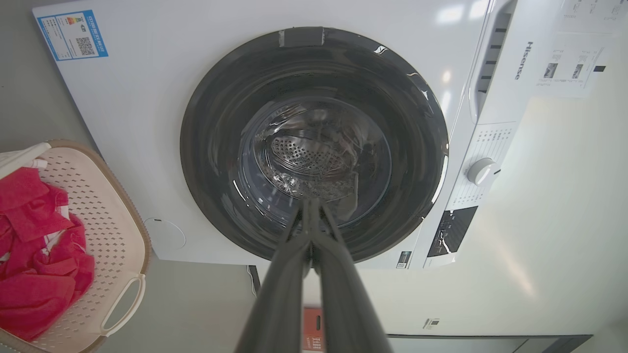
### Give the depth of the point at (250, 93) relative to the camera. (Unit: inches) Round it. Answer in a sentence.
Its depth is about 17 in.

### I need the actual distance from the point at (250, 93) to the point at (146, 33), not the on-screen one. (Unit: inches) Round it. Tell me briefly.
Around 8 in, point to point.

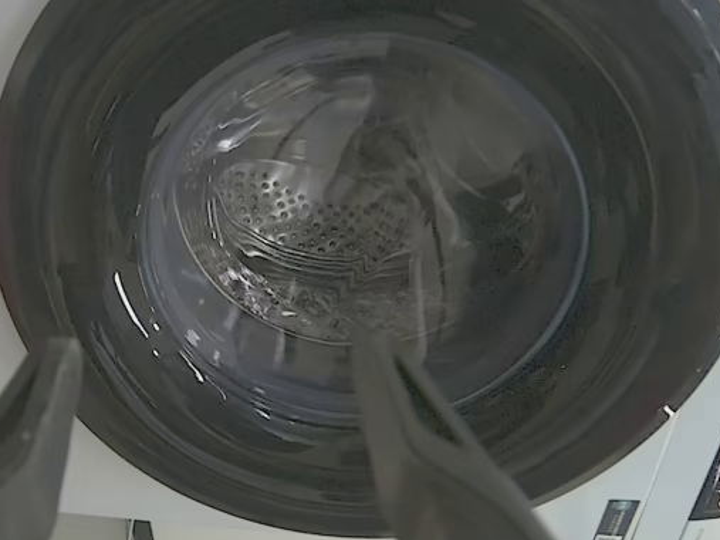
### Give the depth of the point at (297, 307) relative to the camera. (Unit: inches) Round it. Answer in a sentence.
Its depth is about 24 in.

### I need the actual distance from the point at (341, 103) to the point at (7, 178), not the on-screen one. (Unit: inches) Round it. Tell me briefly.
Around 10 in, point to point.

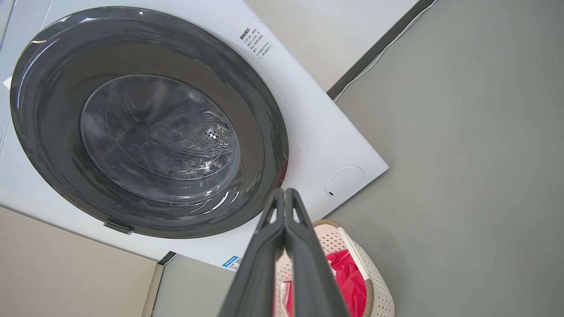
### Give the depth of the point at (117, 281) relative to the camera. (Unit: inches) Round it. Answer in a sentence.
Its depth is about 52 in.

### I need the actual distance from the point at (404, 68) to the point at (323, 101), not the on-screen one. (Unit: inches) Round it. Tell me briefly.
Around 19 in, point to point.

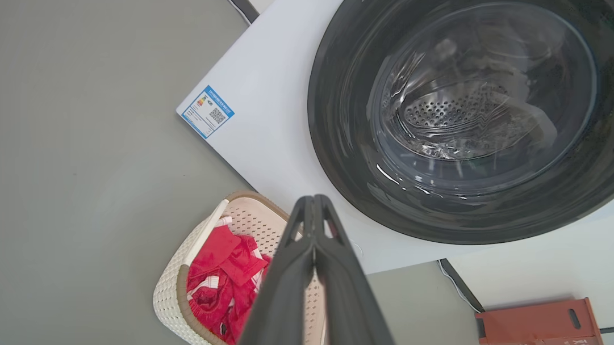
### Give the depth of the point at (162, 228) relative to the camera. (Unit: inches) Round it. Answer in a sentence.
Its depth is about 20 in.

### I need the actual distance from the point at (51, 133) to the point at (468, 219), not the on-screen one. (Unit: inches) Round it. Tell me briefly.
Around 29 in, point to point.

